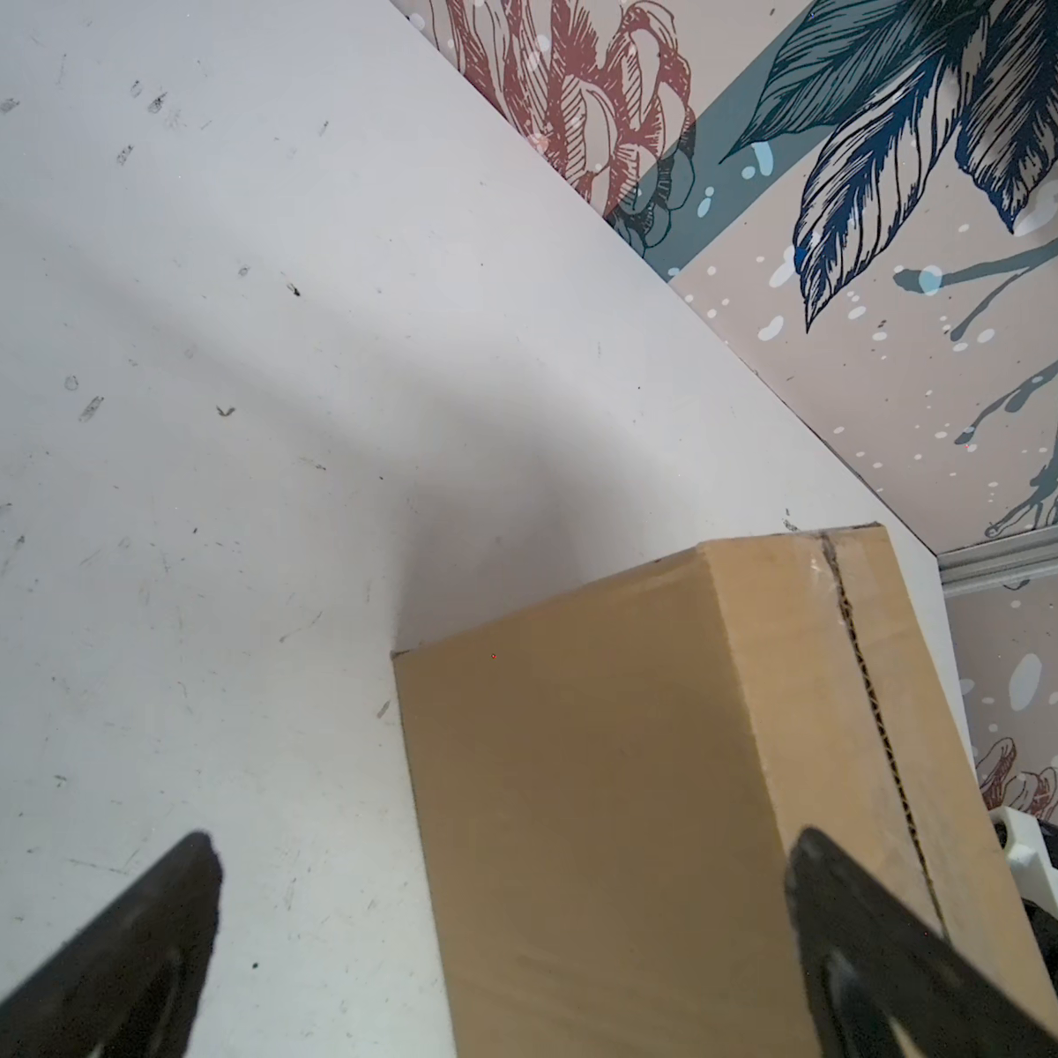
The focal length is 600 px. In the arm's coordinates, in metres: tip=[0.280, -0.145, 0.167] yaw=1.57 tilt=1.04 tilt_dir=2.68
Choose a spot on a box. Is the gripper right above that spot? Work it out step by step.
Box: at (700, 707)
Going straight down, the gripper lands at: (218, 828)
Gap right in the picture ≈ 0.068 m
Gap up in the picture ≈ 0.027 m
Picture right, in the arm's axes = (cos(yaw), sin(yaw)) = (cos(1.57), sin(1.57)) = (0.001, 1.000)
Picture up, in the arm's axes = (-sin(yaw), cos(yaw)) = (-1.000, 0.001)
Move = gap right × picture right + gap up × picture up = 0.068 × (0.001, 1.000) + 0.027 × (-1.000, 0.001) = (-0.027, 0.068) m
Target = tip + move = (0.280, -0.145) + (-0.027, 0.068) = (0.253, -0.077) m
Length of the move = √((-0.027)² + 0.068²) = 0.073 m
Lined up (within 0.02 m)? 0.073 ≥ 0.02, so no
